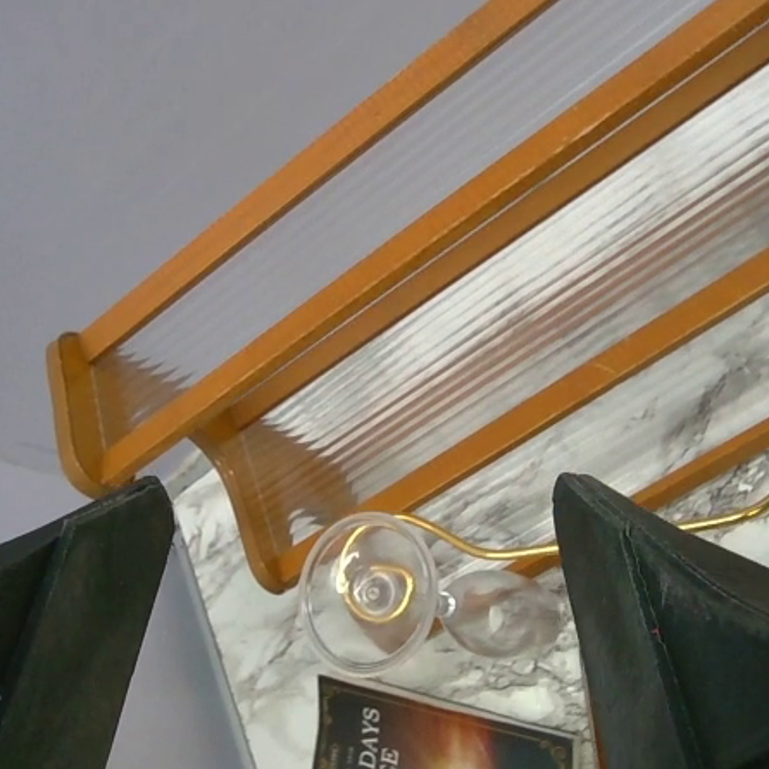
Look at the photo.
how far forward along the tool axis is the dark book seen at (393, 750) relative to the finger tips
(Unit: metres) About 0.046 metres.
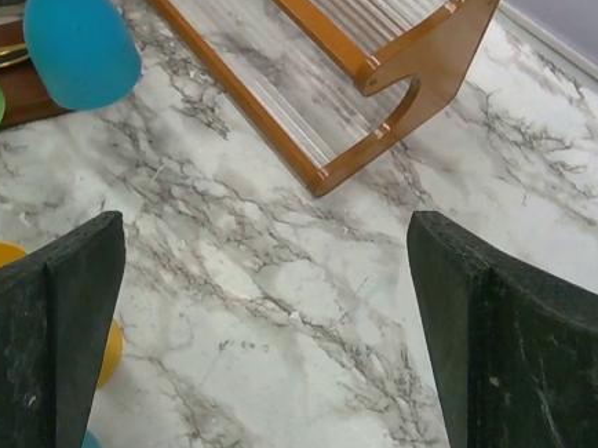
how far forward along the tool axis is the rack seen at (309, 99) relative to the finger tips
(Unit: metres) About 0.327 metres.
